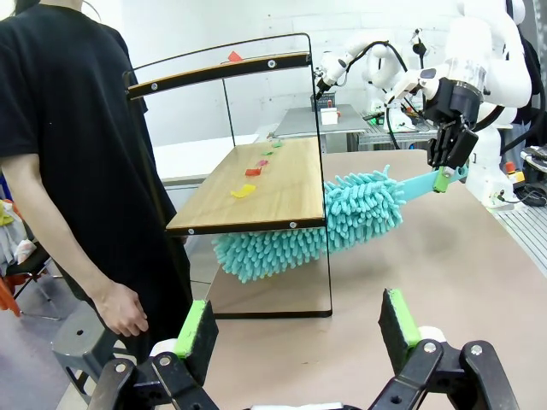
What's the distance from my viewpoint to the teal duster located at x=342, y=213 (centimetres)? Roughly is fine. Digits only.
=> 42
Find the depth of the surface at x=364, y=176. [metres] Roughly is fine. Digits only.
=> 0.44
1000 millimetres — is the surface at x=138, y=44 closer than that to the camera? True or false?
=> False.
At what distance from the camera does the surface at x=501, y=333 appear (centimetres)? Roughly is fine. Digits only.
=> 32
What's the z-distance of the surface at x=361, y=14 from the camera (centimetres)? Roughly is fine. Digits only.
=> 288
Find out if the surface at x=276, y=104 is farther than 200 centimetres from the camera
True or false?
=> True.
